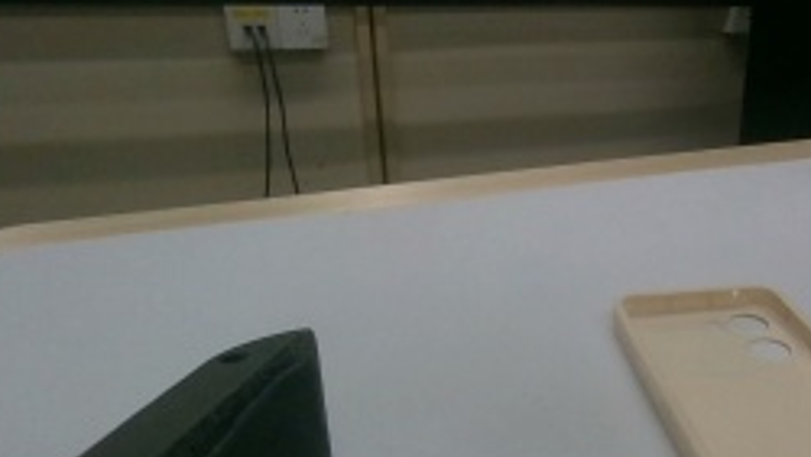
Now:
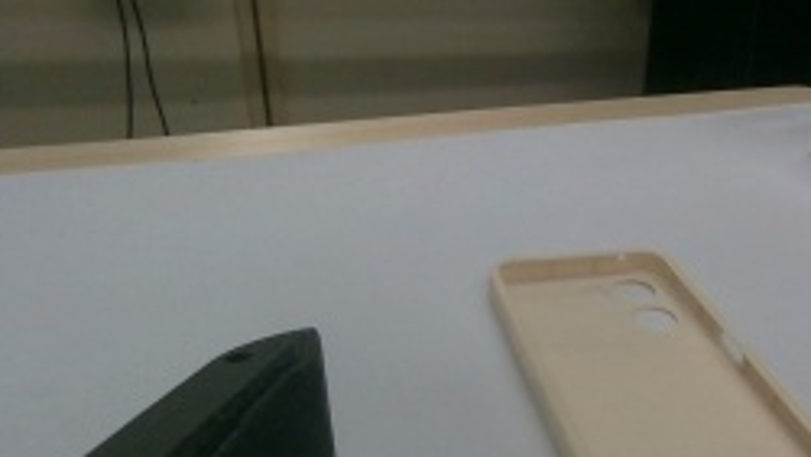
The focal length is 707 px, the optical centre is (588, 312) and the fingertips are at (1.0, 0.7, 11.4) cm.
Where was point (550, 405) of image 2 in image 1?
[676, 425]
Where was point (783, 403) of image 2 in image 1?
out of view
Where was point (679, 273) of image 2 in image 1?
[792, 307]
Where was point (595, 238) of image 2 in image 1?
[709, 275]
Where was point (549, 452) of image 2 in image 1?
out of view
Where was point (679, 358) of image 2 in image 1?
[796, 385]
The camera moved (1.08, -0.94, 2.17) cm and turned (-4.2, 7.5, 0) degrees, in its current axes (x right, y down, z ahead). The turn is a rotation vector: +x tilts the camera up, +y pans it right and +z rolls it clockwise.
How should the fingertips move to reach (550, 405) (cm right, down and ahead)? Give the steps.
Match in image 1: (676, 425)
Lens distortion: small
With the camera's turn undone = (676, 425) rotated by (4.2, -7.5, 0) degrees = (583, 372)
Disparity in x = 583 - 550 = 33 px
Pixels from centre = 583 - 588 = -5 px
Depth = (focal length · move right - pixels from centre · move ahead) / disparity = (707 · 1.08 - (-5) · 2.17) / 33 = (763.56 - (-10.85)) / 33 = 774.41 / 33 = 23.5 cm
Right of the camera = (x - centre x) · depth / focal length = (550 - 588) · 23.5 / 707 = -1.3 cm
Down from the camera = (y - centre y) · depth / focal length = (405 - 312) · 23.5 / 707 = 3.1 cm
From the fingertips = (right, down, depth) - fingertips = (-1.3, 3.1, 23.5) - (1.0, 0.7, 11.4) = (-2.3, 2.4, 12.1) cm
Would the fingertips close on that exact spot? no
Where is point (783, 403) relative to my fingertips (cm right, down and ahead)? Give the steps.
Match in image 1: out of view, so can't triangulate
Depth ≈ 24.1 cm
Right of the camera = (x - centre x) · depth / focal length = (783 - 588) · 24.1 / 707 = 6.6 cm
Down from the camera = (y - centre y) · depth / focal length = (403 - 312) · 24.1 / 707 = 3.1 cm
From the fingertips = (right, down, depth) - fingertips = (6.6, 3.1, 24.1) - (1.0, 0.7, 11.4) = (5.6, 2.4, 12.7) cm
Would the fingertips close on that exact spot? no
